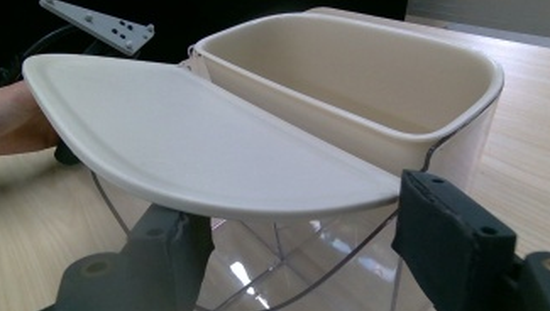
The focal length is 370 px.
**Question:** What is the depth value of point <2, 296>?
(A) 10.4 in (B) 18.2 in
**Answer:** A

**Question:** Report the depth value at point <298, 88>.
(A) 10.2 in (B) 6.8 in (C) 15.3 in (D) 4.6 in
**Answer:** A

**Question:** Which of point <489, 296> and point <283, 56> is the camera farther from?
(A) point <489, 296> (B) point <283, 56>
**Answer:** B

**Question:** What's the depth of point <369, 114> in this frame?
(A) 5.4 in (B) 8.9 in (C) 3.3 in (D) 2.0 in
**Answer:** B

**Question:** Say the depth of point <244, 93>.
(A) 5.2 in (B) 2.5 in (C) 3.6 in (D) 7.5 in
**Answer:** D

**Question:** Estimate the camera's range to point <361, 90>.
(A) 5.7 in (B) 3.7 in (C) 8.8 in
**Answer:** C

